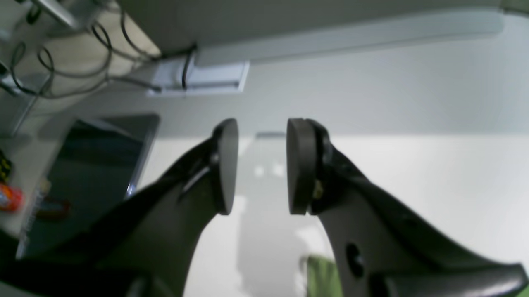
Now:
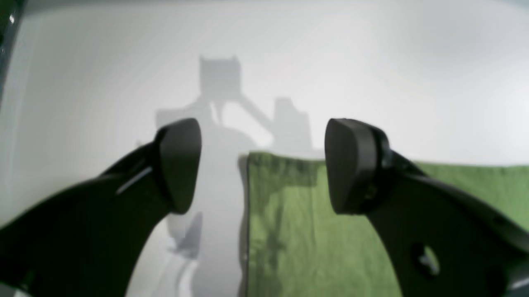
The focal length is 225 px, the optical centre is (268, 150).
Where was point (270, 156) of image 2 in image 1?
[325, 261]
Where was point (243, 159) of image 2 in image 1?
[303, 260]
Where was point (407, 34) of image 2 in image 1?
[434, 167]
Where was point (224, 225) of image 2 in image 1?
out of view
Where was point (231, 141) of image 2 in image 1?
[294, 244]
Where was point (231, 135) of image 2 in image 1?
[294, 239]
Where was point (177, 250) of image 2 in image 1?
out of view
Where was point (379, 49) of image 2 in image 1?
[412, 178]
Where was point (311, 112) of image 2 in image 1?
hidden
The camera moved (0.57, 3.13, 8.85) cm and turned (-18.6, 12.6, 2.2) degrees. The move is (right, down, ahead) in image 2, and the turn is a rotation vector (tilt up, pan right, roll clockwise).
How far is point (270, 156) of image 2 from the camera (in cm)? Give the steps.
In image 1: (325, 261)
Lens distortion: small
Without the rotation = (325, 261) rotated by (18.6, -12.6, -2.2) degrees = (274, 177)
Shift in y = 177 - 156 = 21 px
Pixels from centre = 177 - 150 = 27 px
Depth = (focal length * move down - pixels from centre * move ahead) / shift = (225 * 3.13 - 27 * 8.85) / 21 = (704.25 - 238.95) / 21 = 465.3 / 21 = 22.2 cm
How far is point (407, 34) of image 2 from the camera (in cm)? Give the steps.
In image 1: (434, 167)
Lens distortion: small
Without the rotation = (434, 167) rotated by (18.6, -12.6, -2.2) degrees = (370, 90)
Shift in y = 90 - 34 = 56 px
Pixels from centre = 90 - 150 = -60 px
Depth = (focal length * move down - pixels from centre * move ahead) / shift = (225 * 3.13 - (-60) * 8.85) / 56 = (704.25 - (-531)) / 56 = 1235.25 / 56 = 22.1 cm
